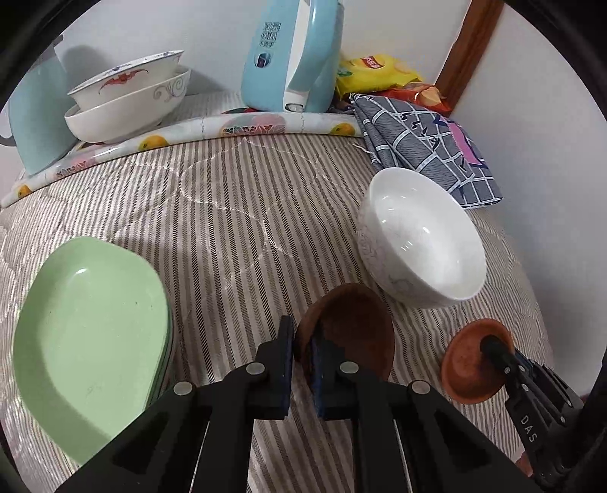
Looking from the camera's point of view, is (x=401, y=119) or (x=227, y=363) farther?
(x=401, y=119)

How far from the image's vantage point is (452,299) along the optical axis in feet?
0.411

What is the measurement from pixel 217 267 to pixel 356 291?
10.4 cm

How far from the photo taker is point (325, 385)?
0.222 feet

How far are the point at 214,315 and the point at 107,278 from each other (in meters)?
0.084

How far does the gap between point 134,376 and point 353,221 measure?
213 mm

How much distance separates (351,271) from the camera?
0.191m

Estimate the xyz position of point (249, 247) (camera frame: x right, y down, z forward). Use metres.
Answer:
(-0.040, -0.013, 0.181)

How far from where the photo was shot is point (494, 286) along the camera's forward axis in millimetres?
226

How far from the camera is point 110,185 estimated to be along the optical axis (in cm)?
18.3

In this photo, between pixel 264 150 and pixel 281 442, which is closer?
pixel 281 442

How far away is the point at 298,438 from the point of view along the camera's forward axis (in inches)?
4.74

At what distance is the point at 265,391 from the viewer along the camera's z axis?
2.59 inches

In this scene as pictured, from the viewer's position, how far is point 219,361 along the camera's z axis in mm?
136

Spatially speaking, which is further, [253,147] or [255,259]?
[253,147]

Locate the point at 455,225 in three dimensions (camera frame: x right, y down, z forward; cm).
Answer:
(14.7, -3.6, 18.3)

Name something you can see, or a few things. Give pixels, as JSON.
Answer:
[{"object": "blue kettle", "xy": [288, 56]}]

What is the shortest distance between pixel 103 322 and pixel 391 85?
49.9 cm
